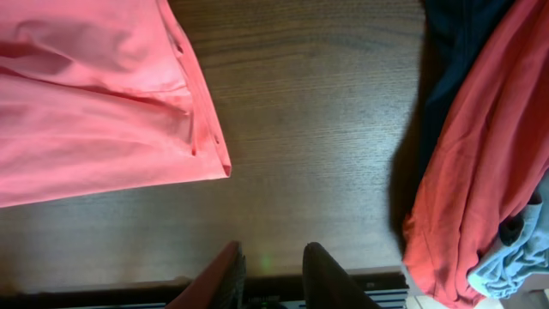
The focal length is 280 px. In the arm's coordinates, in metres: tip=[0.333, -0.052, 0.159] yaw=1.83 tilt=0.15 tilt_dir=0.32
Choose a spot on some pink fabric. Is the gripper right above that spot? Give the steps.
Pink fabric: pixel (109, 124)
Spot straight below the gripper: (271, 85)
Offset right in the picture ~ -0.150 m
Offset up in the picture ~ -0.037 m
Picture right, in the arm's axes = (cos(yaw), sin(yaw)) = (cos(1.83), sin(1.83)) = (-0.256, 0.967)
Picture up, in the arm's axes = (-sin(yaw), cos(yaw)) = (-0.967, -0.256)
Move = offset right * picture right + offset up * picture up = -0.150 * (-0.256, 0.967) + (-0.037) * (-0.967, -0.256) = (0.074, -0.136) m
Target = tip + move = (0.333, -0.052) + (0.074, -0.136) = (0.407, -0.188) m
Length of the move = sqrt(0.074**2 + (-0.136)**2) = 0.155 m
Lined up (within 0.02 m)? 0.155 >= 0.02, so no
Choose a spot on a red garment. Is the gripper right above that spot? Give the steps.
Red garment: pixel (489, 164)
Spot straight below the gripper: (271, 85)
Offset right in the picture ~ 0.177 m
Offset up in the picture ~ -0.050 m
Picture right, in the arm's axes = (cos(yaw), sin(yaw)) = (cos(1.83), sin(1.83)) = (-0.256, 0.967)
Picture up, in the arm's axes = (-sin(yaw), cos(yaw)) = (-0.967, -0.256)
Move = offset right * picture right + offset up * picture up = 0.177 * (-0.256, 0.967) + (-0.050) * (-0.967, -0.256) = (0.003, 0.184) m
Target = tip + move = (0.333, -0.052) + (0.003, 0.184) = (0.336, 0.132) m
Length of the move = sqrt(0.003**2 + 0.184**2) = 0.184 m
Lined up (within 0.02 m)? 0.184 >= 0.02, so no
